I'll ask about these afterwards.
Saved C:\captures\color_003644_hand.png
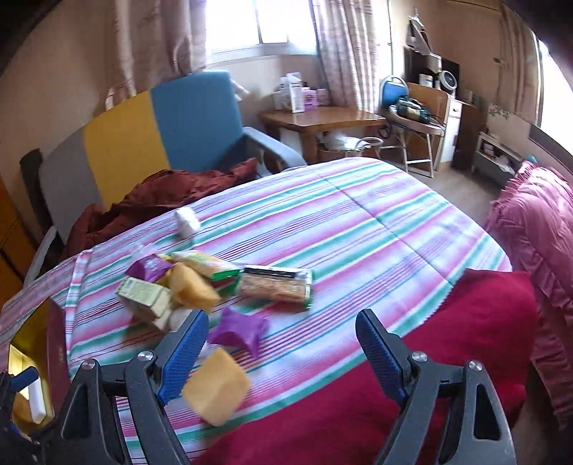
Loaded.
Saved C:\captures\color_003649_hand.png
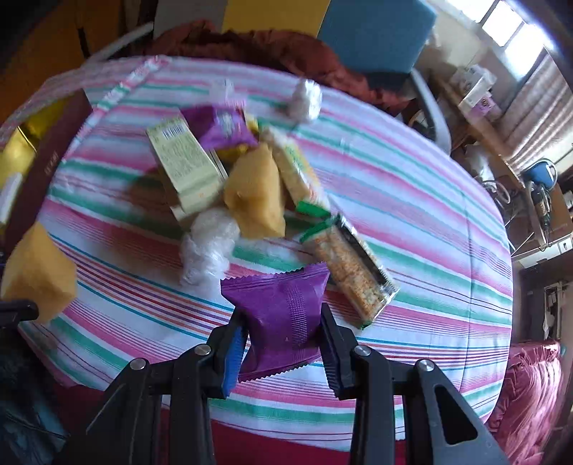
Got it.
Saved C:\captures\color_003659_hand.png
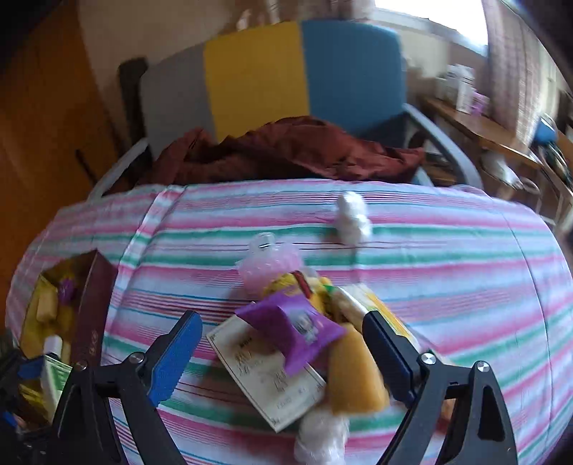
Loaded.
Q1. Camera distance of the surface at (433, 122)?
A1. around 28.9 in

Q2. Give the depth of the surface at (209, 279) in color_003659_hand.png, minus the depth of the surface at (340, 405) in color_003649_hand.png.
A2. 3.6 in

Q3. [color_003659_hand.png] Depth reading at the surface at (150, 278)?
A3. around 10.6 in

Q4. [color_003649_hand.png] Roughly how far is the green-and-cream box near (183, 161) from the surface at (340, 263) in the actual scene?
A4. around 6.1 in

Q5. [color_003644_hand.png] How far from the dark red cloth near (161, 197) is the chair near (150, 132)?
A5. around 18.8 in

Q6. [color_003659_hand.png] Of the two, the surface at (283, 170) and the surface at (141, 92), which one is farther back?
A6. the surface at (141, 92)

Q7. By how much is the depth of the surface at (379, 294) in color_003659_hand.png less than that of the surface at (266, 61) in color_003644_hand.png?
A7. 29.3 in

